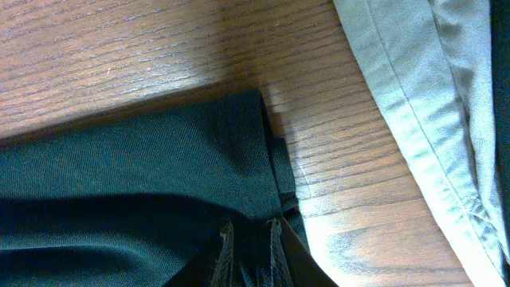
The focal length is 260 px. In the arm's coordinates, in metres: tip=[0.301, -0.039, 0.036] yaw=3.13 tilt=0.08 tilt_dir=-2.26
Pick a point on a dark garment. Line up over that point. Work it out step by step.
Dark garment: at (147, 198)
Where the gripper would land: (249, 186)
Error right in the image ≈ -0.053 m
Error up in the image ≈ -0.011 m
Image right, in the arm's axes = (cos(yaw), sin(yaw)) = (cos(3.13), sin(3.13)) = (-1.000, 0.012)
Image up, in the arm's axes = (-sin(yaw), cos(yaw)) = (-0.012, -1.000)
Move = error right × image right + error up × image up = -0.053 × (-1.000, 0.012) + (-0.011) × (-0.012, -1.000) = (0.053, 0.010) m
New position = tip + move = (0.301, -0.039) + (0.053, 0.010) = (0.354, -0.029) m
Length of the move = √(0.053² + 0.010²) = 0.054 m
Already lined up (within 0.02 m)? 0.054 ≥ 0.02, so no
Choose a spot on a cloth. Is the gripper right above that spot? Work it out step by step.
Cloth: at (420, 40)
Where the gripper would land: (249, 186)
Error right in the image ≈ 0.074 m
Error up in the image ≈ 0.068 m
Image right, in the arm's axes = (cos(yaw), sin(yaw)) = (cos(3.13), sin(3.13)) = (-1.000, 0.012)
Image up, in the arm's axes = (-sin(yaw), cos(yaw)) = (-0.012, -1.000)
Move = error right × image right + error up × image up = 0.074 × (-1.000, 0.012) + 0.068 × (-0.012, -1.000) = (-0.075, -0.067) m
New position = tip + move = (0.301, -0.039) + (-0.075, -0.067) = (0.226, -0.106) m
Length of the move = √((-0.075)² + (-0.067)²) = 0.101 m
Lined up (within 0.02 m)? 0.101 ≥ 0.02, so no
